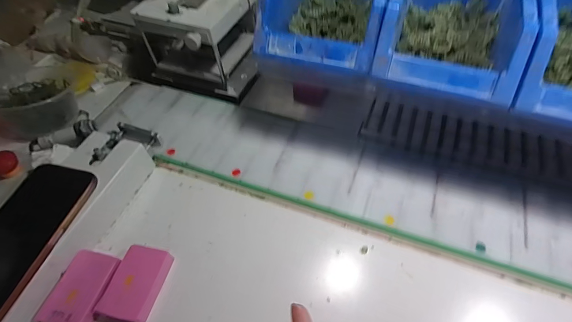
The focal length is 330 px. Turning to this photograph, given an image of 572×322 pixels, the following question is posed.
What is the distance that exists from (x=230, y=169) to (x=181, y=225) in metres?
0.09

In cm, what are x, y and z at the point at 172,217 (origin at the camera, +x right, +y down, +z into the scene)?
(-13.2, 6.6, 39.5)

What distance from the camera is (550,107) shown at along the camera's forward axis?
0.871 feet

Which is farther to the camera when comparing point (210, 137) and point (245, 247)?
point (210, 137)

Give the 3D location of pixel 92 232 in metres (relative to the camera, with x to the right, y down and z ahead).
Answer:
(-0.209, 0.077, 0.371)

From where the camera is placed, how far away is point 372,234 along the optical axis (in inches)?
14.26

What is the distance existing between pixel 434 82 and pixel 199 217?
28.7 centimetres

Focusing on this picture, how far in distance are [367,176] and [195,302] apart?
23.3cm

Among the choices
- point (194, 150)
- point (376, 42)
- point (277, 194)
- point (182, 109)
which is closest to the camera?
point (376, 42)

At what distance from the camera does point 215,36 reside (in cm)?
44.1

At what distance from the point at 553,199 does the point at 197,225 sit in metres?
0.41

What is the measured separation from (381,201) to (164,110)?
33.0 centimetres

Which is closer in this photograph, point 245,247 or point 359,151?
point 245,247

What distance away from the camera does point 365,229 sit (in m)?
0.37

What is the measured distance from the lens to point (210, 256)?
1.191 feet

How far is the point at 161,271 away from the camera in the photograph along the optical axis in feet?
1.12

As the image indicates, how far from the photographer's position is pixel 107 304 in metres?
0.32

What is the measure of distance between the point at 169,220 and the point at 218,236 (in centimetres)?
6.4

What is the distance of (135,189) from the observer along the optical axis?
0.42 metres

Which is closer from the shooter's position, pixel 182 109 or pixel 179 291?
pixel 179 291

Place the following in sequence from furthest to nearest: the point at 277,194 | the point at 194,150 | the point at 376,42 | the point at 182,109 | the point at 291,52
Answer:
the point at 182,109
the point at 194,150
the point at 277,194
the point at 291,52
the point at 376,42

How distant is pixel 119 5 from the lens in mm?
716

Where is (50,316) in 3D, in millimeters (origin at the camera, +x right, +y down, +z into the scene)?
(-217, 144, 320)
